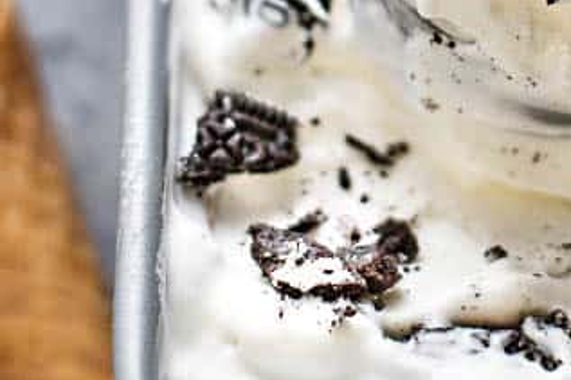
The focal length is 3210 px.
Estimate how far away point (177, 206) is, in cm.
43.0
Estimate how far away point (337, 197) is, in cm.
44.1
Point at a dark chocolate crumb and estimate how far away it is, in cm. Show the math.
Pixel: (321, 265)
Endpoints: (249, 249), (397, 281)
Span in the image = sqrt((397 - 249)^2 + (281 - 249)^2) = 151 px
True span: about 2.0 cm
Distance from the camera = focal length * true span / span in the image = 3210 * 2.0 / 151 = 42.5 cm
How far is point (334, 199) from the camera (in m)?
0.441
